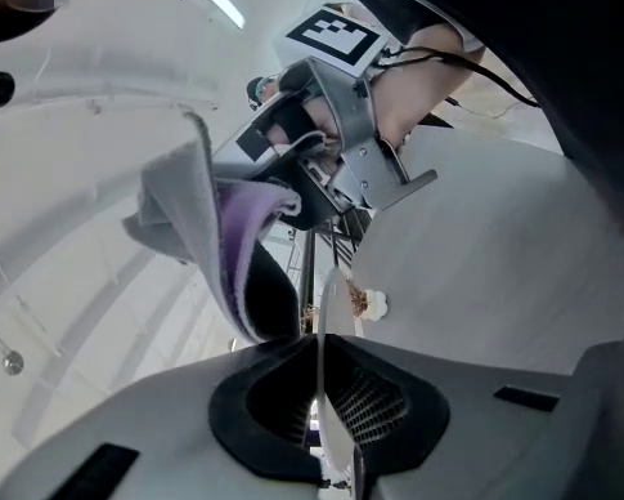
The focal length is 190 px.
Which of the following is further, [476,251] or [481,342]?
[476,251]

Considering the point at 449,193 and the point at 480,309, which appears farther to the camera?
the point at 449,193

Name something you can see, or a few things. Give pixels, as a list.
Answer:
- plate (322, 352)
- cloth (211, 236)

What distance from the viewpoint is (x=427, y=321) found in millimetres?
452

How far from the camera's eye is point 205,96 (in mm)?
2936

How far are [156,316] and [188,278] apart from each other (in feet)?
4.65

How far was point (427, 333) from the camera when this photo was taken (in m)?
0.44

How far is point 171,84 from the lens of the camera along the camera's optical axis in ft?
6.55

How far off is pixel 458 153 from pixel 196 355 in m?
7.88

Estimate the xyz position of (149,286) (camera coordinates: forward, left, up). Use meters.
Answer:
(3.456, 3.418, -0.808)

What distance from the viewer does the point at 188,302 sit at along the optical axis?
16.902 ft

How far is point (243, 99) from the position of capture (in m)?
3.45

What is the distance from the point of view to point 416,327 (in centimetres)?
48.6

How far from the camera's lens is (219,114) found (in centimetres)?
356.8

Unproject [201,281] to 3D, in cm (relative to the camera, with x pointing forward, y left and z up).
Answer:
(568.9, 347.0, -101.3)

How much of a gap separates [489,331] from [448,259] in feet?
0.67

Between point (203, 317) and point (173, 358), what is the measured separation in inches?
69.78

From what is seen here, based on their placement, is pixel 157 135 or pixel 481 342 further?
pixel 157 135
